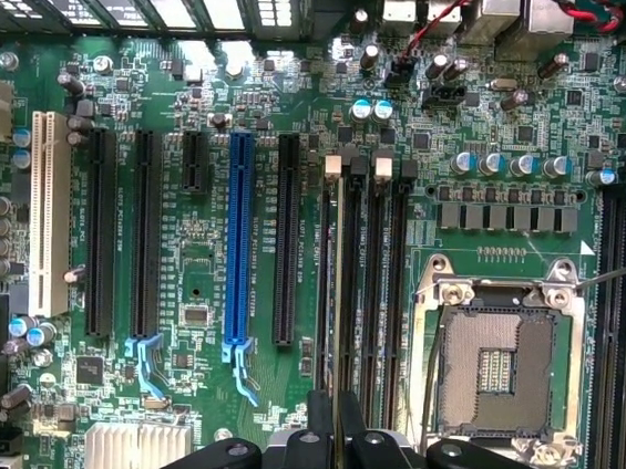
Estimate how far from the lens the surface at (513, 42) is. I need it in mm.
It's about 180 millimetres away.
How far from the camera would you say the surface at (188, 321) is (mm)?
It's about 193 millimetres away.
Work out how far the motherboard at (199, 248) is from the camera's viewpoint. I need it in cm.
The camera is 19.3 centimetres from the motherboard at (199, 248).
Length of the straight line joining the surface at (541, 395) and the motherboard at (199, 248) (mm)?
About 167 millimetres.
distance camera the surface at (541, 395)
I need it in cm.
About 19.6 centimetres from the camera.
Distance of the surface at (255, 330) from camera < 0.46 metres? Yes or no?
yes
